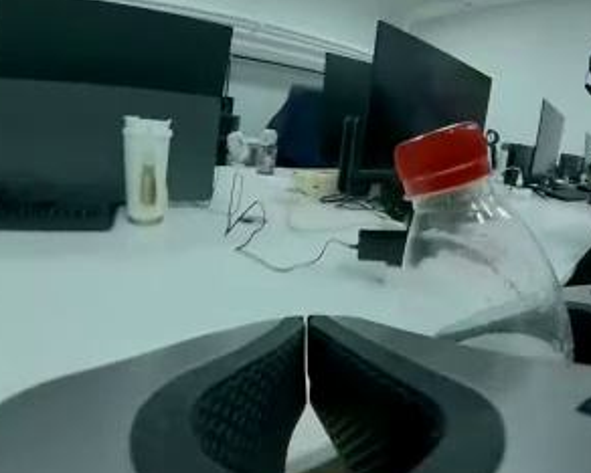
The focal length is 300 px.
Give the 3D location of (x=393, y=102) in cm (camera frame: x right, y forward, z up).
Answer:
(23.7, 66.1, 31.6)

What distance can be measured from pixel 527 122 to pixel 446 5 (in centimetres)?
200.5

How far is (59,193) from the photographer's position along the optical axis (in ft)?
1.705

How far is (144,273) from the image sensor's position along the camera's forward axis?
1.261 ft

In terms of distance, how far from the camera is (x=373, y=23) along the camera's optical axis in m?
3.420

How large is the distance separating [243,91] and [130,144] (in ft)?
11.409

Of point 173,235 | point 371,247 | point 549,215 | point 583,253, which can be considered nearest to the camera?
point 371,247

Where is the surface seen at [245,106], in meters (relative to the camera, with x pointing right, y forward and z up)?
(-0.639, 3.597, 1.635)

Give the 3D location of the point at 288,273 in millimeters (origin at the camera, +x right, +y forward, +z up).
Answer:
(-10, 438, -53)

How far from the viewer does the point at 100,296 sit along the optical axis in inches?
12.62

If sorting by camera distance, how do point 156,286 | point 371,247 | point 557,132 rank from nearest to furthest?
point 156,286 → point 371,247 → point 557,132

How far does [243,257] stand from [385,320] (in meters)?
0.230

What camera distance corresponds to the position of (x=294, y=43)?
306.3cm

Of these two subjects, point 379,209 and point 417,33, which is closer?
point 379,209

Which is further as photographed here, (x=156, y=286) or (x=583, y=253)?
(x=583, y=253)

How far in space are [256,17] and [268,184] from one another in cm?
279.8

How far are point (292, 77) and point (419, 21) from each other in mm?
2141

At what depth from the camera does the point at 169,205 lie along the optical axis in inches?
26.49

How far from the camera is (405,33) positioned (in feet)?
1.964

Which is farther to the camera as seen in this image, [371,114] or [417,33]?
[417,33]

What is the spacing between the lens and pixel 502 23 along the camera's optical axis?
2661mm

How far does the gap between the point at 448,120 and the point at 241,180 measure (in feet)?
2.300

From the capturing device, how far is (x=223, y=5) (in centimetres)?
258.0
